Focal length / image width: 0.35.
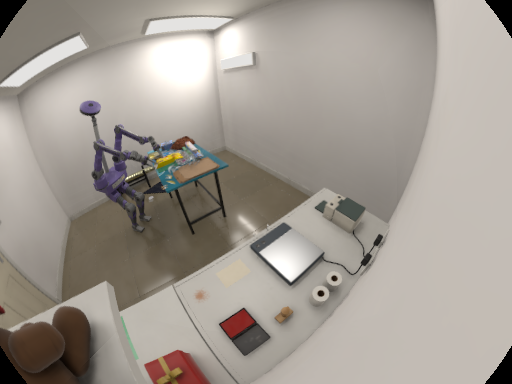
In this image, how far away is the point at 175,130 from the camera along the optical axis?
286.1cm

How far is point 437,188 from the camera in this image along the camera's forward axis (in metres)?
0.13

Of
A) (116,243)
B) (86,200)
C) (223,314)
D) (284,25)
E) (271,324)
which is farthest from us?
(86,200)

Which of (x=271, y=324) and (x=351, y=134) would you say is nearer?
(x=271, y=324)

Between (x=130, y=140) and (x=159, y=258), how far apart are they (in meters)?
2.03

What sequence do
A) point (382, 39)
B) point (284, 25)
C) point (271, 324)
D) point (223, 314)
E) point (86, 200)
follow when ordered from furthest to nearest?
1. point (86, 200)
2. point (284, 25)
3. point (382, 39)
4. point (223, 314)
5. point (271, 324)

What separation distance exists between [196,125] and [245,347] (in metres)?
3.35

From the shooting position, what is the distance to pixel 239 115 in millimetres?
2850

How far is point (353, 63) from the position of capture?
1138 millimetres

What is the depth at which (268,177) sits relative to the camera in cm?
276.7

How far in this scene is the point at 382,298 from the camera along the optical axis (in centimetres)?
11.9

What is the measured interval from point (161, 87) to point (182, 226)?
2251 millimetres

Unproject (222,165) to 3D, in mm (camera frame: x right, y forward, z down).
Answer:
(-303, 1596, -240)

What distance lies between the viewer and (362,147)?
1.48 m

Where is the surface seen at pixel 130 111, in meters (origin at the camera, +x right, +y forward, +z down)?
(-1.999, 2.178, -1.282)

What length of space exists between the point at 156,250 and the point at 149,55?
2.86 metres

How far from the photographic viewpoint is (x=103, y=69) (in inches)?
60.29

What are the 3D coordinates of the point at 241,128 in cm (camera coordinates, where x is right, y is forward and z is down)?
(-25.1, 297.2, -109.7)

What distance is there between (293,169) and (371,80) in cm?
153.0

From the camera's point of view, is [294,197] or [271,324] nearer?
[271,324]

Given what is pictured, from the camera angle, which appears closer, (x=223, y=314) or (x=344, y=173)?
(x=223, y=314)

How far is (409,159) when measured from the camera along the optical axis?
112.9 centimetres

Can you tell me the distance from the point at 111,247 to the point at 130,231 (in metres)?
0.35
